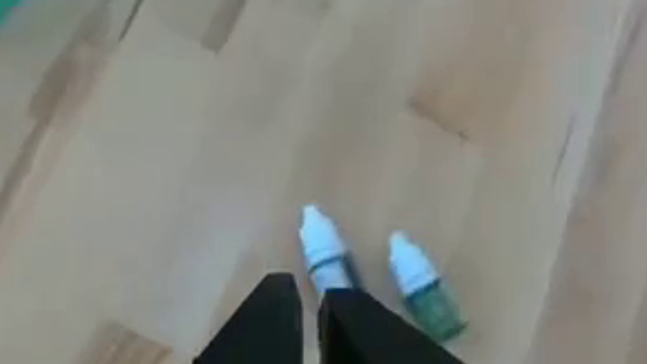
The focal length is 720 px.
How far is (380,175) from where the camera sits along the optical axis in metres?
0.33

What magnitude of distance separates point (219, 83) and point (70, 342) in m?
0.13

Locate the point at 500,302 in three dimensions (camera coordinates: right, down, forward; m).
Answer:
(0.077, 0.053, 0.328)

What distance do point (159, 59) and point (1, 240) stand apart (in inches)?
4.14

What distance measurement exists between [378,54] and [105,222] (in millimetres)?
148

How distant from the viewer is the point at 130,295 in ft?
0.96

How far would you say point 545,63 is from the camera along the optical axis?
14.39 inches

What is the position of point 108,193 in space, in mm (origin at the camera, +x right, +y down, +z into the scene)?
(-93, 5, 302)

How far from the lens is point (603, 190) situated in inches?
13.94

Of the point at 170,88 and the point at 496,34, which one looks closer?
the point at 170,88

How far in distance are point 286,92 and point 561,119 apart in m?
0.13

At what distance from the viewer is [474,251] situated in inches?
13.06

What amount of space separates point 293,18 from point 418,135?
80 millimetres

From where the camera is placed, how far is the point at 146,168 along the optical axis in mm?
308

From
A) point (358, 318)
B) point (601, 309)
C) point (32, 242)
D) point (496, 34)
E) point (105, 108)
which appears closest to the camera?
point (358, 318)

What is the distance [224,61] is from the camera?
329 millimetres

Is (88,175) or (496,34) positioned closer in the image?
(88,175)

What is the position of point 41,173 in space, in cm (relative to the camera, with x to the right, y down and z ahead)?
(-12.1, -0.4, 29.8)

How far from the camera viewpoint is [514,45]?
0.36 meters

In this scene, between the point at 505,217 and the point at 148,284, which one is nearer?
the point at 148,284

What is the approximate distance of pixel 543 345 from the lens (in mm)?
327

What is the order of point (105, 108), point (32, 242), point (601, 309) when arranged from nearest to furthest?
point (32, 242) → point (105, 108) → point (601, 309)

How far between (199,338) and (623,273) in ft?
0.64
